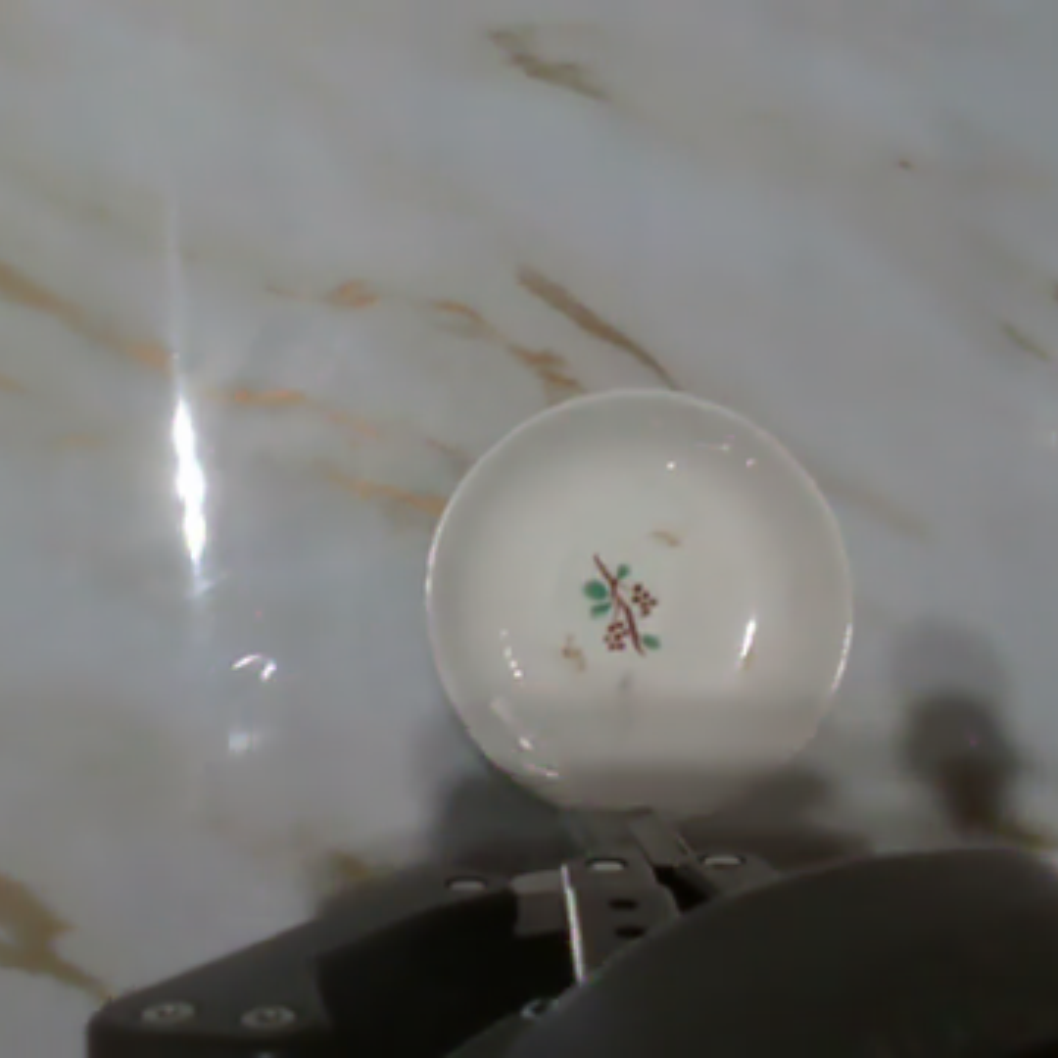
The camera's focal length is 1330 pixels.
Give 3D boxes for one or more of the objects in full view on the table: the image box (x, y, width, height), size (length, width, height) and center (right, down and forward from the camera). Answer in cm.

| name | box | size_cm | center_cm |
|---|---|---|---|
| white ceramic bowl | [426, 391, 426, 420] | [10.0, 9.8, 1.6] | [2.6, 1.8, 33.0] |

